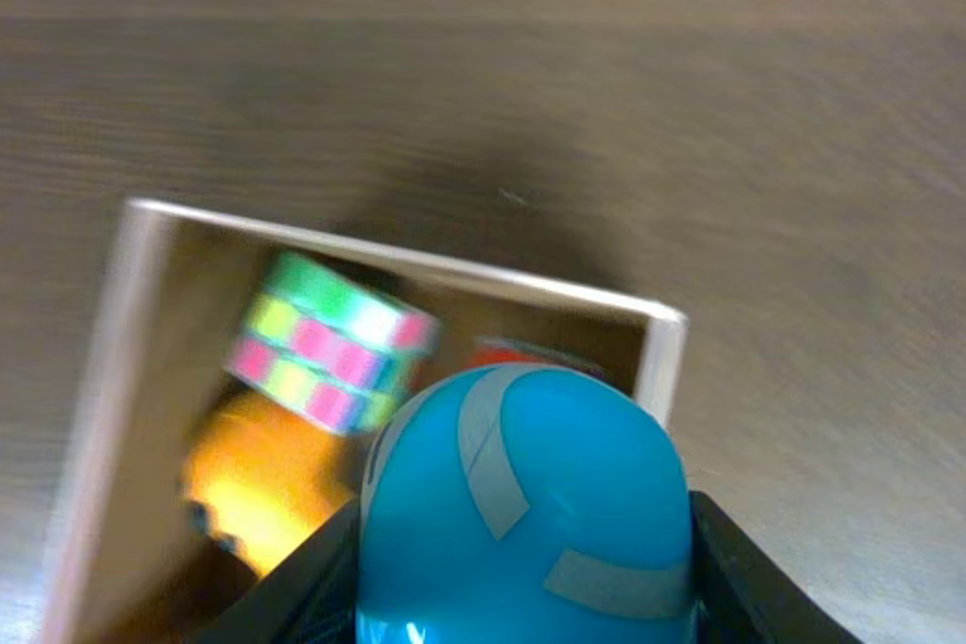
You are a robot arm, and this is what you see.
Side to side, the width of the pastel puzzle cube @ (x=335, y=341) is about seven centimetres.
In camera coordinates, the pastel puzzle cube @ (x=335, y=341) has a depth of twenty-four centimetres.
